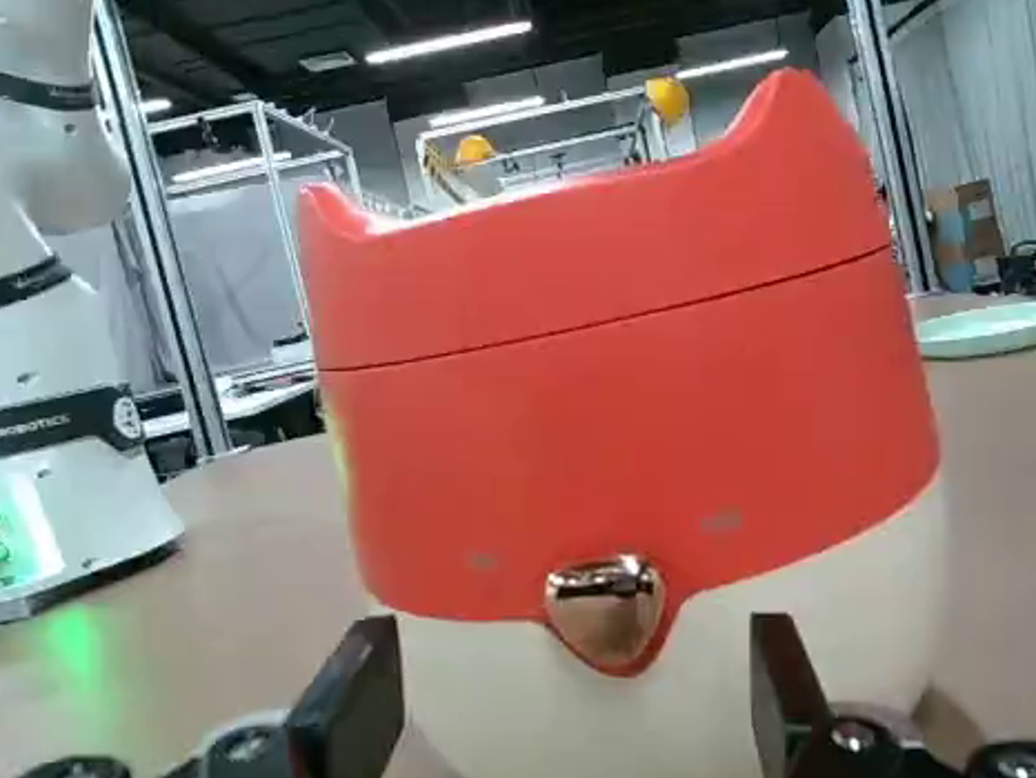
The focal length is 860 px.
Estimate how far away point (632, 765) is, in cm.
19.3
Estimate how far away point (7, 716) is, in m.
0.43
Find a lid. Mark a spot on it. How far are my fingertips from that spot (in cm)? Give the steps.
Where the fingertips would meet: pixel (580, 641), depth: about 15.6 cm
Lid: pixel (770, 203), depth: about 18.8 cm
Forward = object depth - fingertip depth = 18.8 - 15.6 = 3.2 cm
Right of the fingertips: about 4.0 cm
Down from the fingertips: about -8.4 cm
Total distance = sqrt(forward^2 + right^2 + down^2) = sqrt(3.2^2 + 4.0^2 + (-8.4)^2) = 9.8 cm
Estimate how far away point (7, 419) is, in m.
0.64
